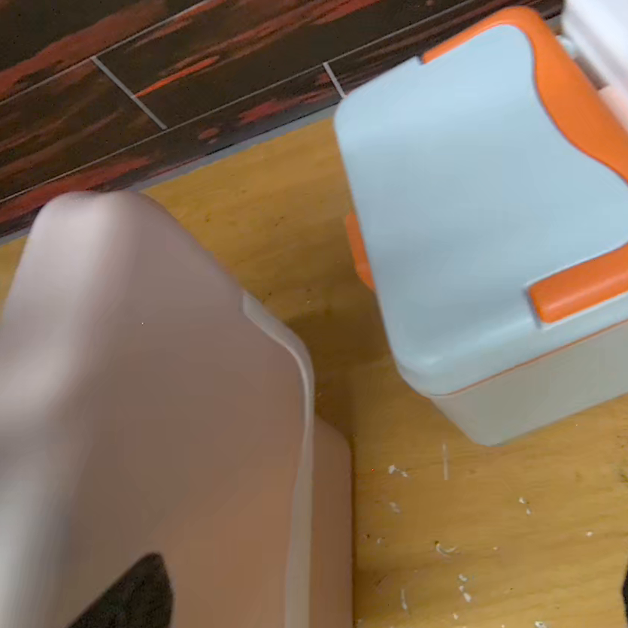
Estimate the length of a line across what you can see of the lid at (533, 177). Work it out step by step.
True span ≈ 14.2 cm
Edge pixels: (365, 249), (627, 138)
Apparent span = √((627 - 365)² + (249 - 138)²) = 285 px
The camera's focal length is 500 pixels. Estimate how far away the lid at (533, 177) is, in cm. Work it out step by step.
Distance from the camera = focal length · true span / apparent span = 500 · 14.2 / 285 = 24.9 cm
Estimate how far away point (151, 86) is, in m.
0.593
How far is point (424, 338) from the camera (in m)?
0.242
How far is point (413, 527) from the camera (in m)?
0.355
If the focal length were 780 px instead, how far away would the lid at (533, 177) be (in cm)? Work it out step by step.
Distance from the camera = focal length · true span / apparent span = 780 · 14.2 / 285 = 38.9 cm
